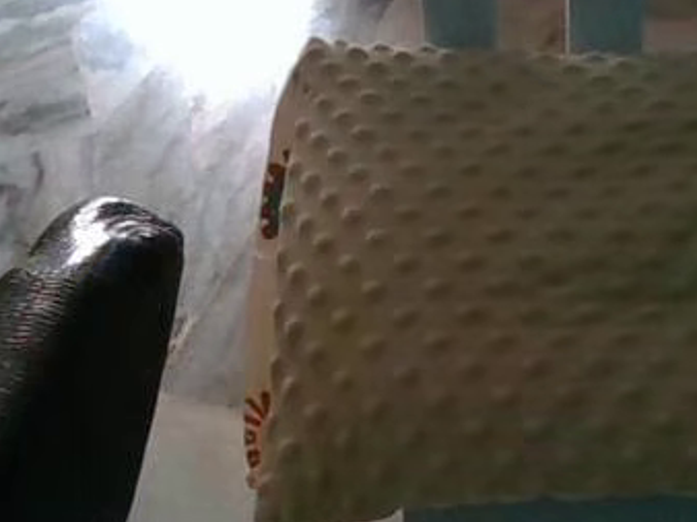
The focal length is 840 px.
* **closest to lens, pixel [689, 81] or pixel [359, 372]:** Pixel [359, 372]
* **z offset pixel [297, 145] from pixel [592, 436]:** 111 millimeters
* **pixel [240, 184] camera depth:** 1073 millimeters
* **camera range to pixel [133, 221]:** 98 millimeters
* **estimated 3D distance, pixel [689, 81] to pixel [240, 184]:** 716 millimeters
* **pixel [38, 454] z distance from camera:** 69 millimeters
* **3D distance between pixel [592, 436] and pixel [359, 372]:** 102 millimeters
